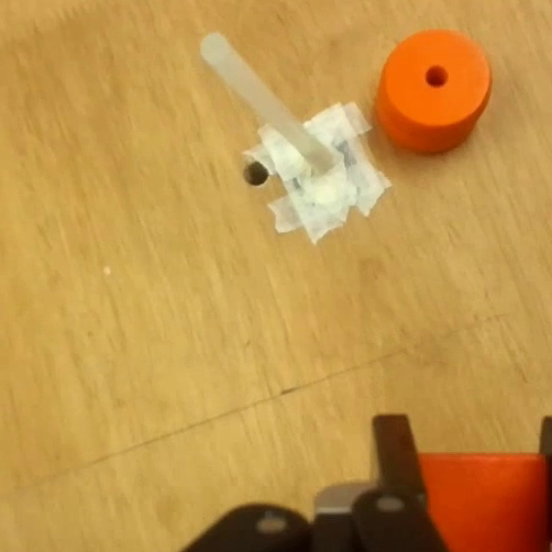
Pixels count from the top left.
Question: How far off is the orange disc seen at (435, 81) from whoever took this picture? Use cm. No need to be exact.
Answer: about 28 centimeters

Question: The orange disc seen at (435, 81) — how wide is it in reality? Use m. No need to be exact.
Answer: about 0.04 meters

